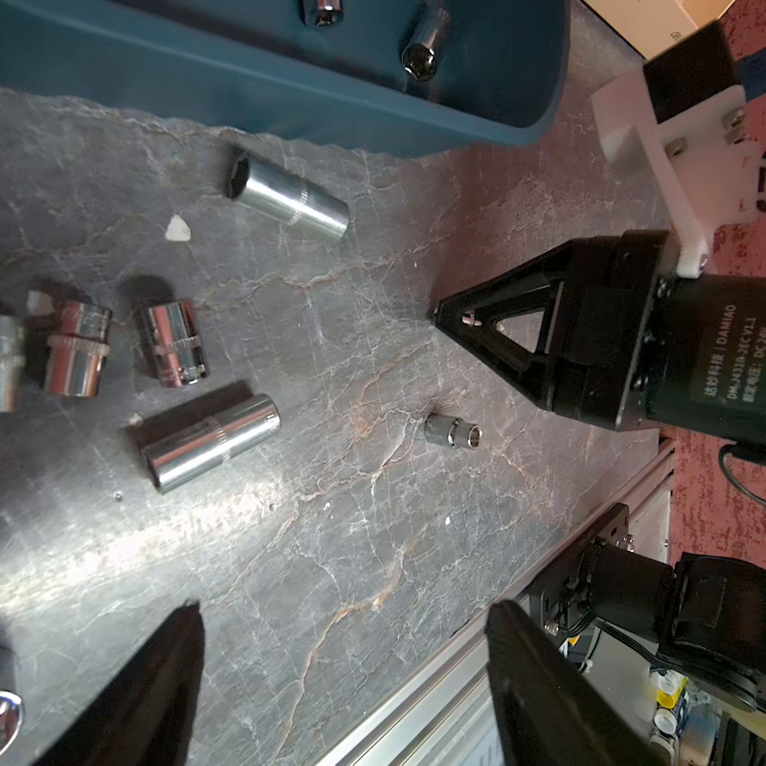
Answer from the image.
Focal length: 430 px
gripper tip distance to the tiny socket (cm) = 15.4
